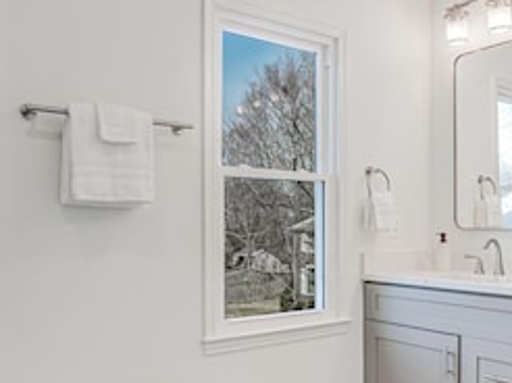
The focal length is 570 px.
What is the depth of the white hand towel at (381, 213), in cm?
284.8
